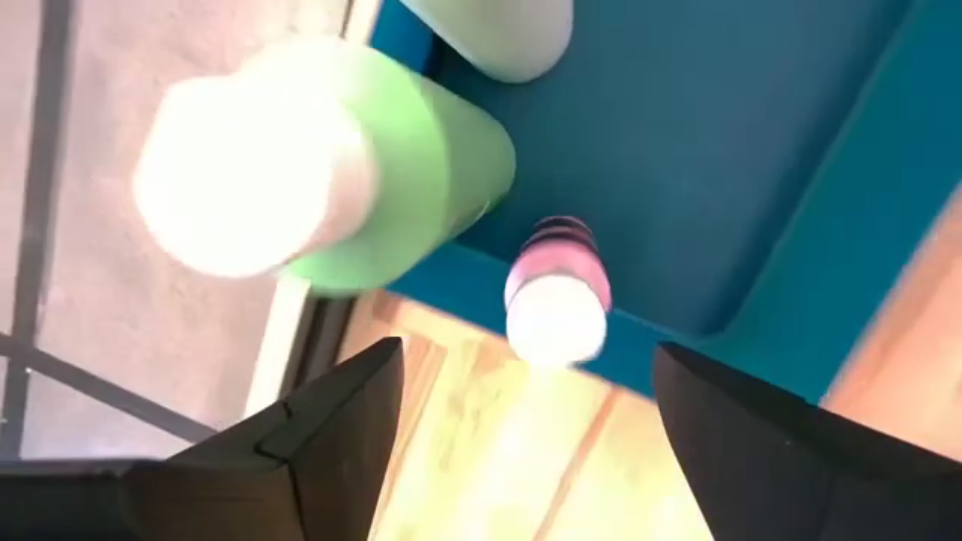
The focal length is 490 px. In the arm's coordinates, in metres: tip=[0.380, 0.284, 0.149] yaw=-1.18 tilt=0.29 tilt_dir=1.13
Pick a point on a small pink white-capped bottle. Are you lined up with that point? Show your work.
Small pink white-capped bottle: pixel (556, 287)
Spot straight below the gripper: (540, 334)
Offset right in the image ≈ 0.004 m
Offset up in the image ≈ 0.013 m
Image right, in the arm's axes = (cos(yaw), sin(yaw)) = (cos(-1.18), sin(-1.18)) = (0.381, -0.925)
Image up, in the arm's axes = (-sin(yaw), cos(yaw)) = (0.925, 0.381)
Move = offset right * image right + offset up * image up = 0.004 * (0.381, -0.925) + 0.013 * (0.925, 0.381) = (0.014, 0.001) m
Goal = tip + move = (0.380, 0.284) + (0.014, 0.001) = (0.394, 0.285) m
Distance to move = sqrt(0.014^2 + 0.001^2) = 0.014 m
Lined up (within 0.02 m)? 0.014 < 0.02, so yes
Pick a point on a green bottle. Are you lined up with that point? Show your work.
Green bottle: pixel (322, 164)
Spot straight below the gripper: (540, 334)
Offset right in the image ≈ -0.024 m
Offset up in the image ≈ 0.040 m
Image right, in the arm's axes = (cos(yaw), sin(yaw)) = (cos(-1.18), sin(-1.18)) = (0.381, -0.925)
Image up, in the arm's axes = (-sin(yaw), cos(yaw)) = (0.925, 0.381)
Move = offset right * image right + offset up * image up = -0.024 * (0.381, -0.925) + 0.040 * (0.925, 0.381) = (0.028, 0.037) m
Goal = tip + move = (0.380, 0.284) + (0.028, 0.037) = (0.408, 0.321) m
Distance to move = sqrt(0.028^2 + 0.037^2) = 0.046 m
Lined up (within 0.02 m)? 0.046 >= 0.02, so no
